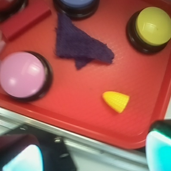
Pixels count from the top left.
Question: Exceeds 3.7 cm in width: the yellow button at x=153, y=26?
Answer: Yep.

